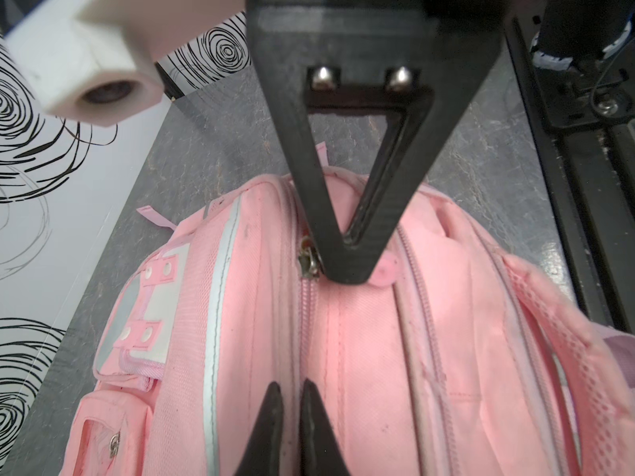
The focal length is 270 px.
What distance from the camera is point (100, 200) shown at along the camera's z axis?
1.815ft

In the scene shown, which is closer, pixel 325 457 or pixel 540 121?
pixel 325 457

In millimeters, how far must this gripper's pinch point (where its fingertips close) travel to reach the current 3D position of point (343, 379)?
19

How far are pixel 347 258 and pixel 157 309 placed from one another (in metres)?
0.20

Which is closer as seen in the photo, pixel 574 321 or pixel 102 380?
pixel 574 321

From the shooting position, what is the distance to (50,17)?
0.219 feet

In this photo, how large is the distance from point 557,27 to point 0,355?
86.1 centimetres

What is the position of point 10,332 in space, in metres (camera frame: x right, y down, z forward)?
(-0.539, 0.155, 0.415)

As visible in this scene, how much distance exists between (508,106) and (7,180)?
2.521ft

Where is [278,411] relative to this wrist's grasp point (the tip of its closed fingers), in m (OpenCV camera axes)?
(-0.002, -0.005, -0.017)

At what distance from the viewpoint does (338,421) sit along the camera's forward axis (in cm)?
9.0

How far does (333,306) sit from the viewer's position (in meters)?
0.10

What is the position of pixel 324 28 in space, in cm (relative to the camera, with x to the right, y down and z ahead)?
(0.1, -4.8, 6.7)

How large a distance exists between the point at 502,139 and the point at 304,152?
30.1 cm

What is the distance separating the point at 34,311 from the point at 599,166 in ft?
2.66

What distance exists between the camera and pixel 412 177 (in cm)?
8.7

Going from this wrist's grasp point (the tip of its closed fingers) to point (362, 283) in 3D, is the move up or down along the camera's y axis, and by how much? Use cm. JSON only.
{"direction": "up", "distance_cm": 3.5}

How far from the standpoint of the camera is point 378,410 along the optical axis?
9.1 cm

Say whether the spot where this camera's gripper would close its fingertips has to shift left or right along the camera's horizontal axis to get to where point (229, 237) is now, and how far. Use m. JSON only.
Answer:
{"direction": "left", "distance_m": 0.035}

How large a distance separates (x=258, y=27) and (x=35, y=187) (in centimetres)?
65.5

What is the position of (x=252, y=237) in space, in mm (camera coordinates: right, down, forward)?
(-31, 0, 121)

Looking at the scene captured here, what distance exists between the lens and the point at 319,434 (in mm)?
68

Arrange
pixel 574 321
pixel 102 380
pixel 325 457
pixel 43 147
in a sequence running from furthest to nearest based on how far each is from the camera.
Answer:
pixel 43 147 > pixel 102 380 > pixel 574 321 > pixel 325 457

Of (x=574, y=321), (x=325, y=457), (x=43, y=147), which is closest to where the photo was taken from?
(x=325, y=457)

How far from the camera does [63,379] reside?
15.58 inches

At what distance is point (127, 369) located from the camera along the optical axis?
0.690 ft

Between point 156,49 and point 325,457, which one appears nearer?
point 325,457
